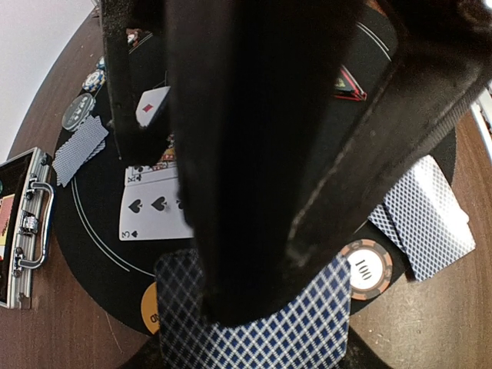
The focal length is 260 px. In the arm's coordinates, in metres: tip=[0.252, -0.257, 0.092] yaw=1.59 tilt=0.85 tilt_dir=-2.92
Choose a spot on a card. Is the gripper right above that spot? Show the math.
Card: at (151, 213)
Going straight down, the gripper lands at: (255, 326)
Gap right in the image ≈ -0.110 m
Gap up in the image ≈ 0.078 m
Image right, in the arm's axes = (cos(yaw), sin(yaw)) = (cos(1.59), sin(1.59)) = (-0.019, 1.000)
Image up, in the arm's axes = (-sin(yaw), cos(yaw)) = (-1.000, -0.019)
Move = gap right × image right + gap up × image up = -0.110 × (-0.019, 1.000) + 0.078 × (-1.000, -0.019) = (-0.076, -0.111) m
Target = tip + move = (0.252, -0.257) + (-0.076, -0.111) = (0.176, -0.368) m
Distance to move = √((-0.076)² + (-0.111)²) = 0.135 m
Lined up (within 0.02 m)? 0.135 ≥ 0.02, so no
